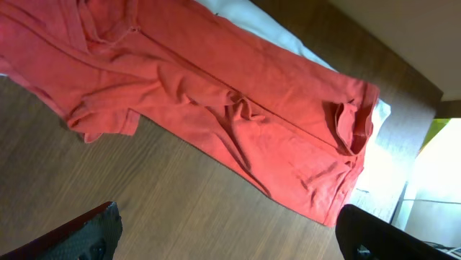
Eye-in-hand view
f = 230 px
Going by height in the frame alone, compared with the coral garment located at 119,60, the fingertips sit lower.
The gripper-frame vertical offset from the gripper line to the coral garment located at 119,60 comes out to 3 cm up.
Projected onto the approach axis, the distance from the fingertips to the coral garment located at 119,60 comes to 21 cm.
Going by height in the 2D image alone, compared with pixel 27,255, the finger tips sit higher.
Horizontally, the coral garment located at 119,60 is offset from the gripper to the left.
